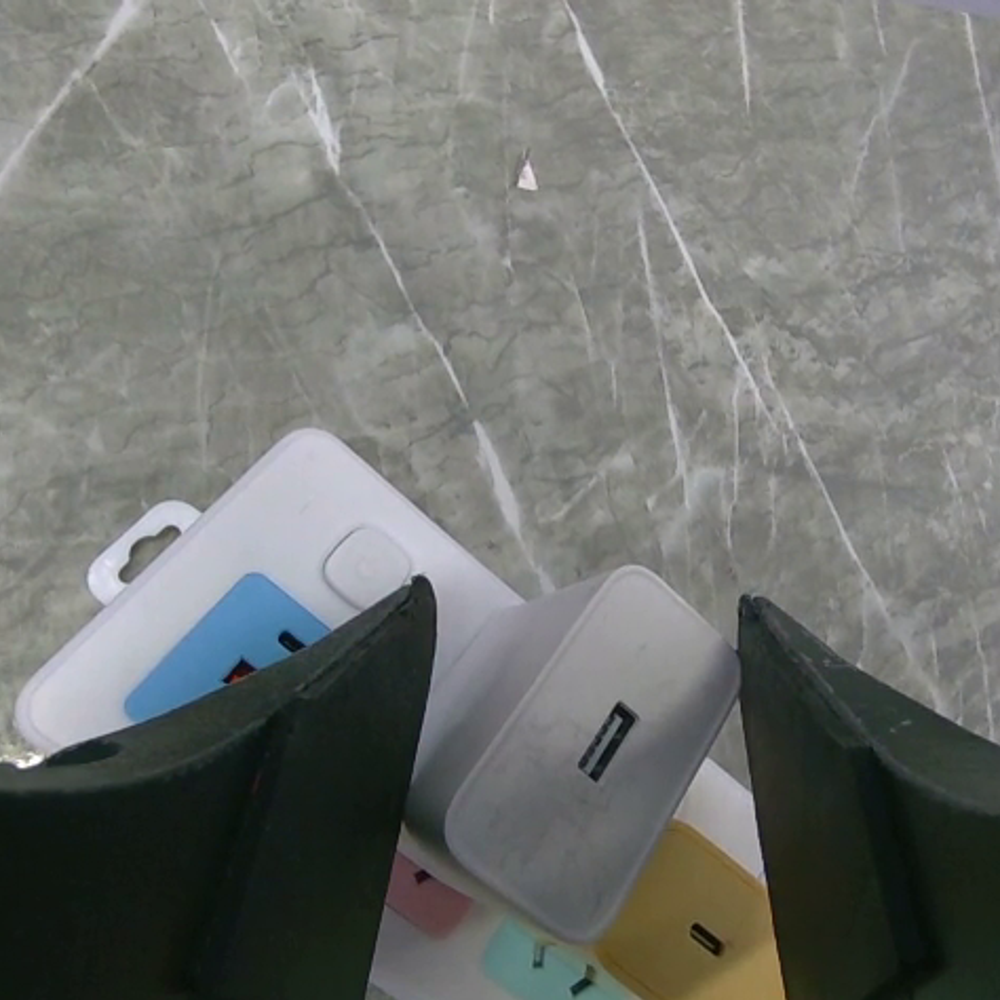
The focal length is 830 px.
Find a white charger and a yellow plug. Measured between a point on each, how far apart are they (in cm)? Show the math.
White charger: at (581, 716), depth ≈ 12.8 cm
Yellow plug: at (688, 944), depth ≈ 14.8 cm
Difference across the image ≈ 5.0 cm
Depth difference = 14.8 - 12.8 = 2.0 cm
Straight-line distance = √(difference across the image² + depth difference²) = √(5.0² + 2.0²) = 5.4 cm
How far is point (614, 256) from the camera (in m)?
0.263
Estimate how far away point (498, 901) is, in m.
0.121
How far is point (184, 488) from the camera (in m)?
0.187
